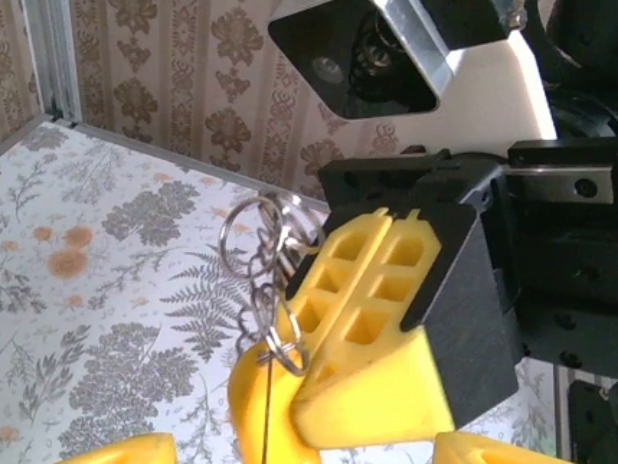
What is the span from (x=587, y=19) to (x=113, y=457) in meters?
0.194

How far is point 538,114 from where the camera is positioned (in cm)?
16.0

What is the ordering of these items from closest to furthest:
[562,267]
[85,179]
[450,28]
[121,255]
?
[450,28] → [562,267] → [121,255] → [85,179]

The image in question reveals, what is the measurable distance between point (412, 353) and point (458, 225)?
0.118ft

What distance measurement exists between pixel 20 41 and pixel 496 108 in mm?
738

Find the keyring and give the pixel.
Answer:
[262, 241]

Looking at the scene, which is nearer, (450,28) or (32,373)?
(450,28)

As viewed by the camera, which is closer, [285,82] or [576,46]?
[576,46]

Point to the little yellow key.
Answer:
(280, 447)

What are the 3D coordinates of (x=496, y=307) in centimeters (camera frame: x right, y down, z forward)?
(5.0, 2.0, 15.2)

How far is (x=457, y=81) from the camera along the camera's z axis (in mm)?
165

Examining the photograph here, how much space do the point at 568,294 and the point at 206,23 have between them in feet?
2.071

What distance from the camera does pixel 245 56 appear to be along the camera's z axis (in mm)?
709

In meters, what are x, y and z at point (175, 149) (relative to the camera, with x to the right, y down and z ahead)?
(-0.200, -0.123, 0.837)

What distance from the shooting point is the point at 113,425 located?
475 mm

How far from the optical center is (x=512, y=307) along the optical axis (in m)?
0.168

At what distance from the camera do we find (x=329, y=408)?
0.442 ft

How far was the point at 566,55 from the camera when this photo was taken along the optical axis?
0.203 m

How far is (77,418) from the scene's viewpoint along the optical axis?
0.474 meters
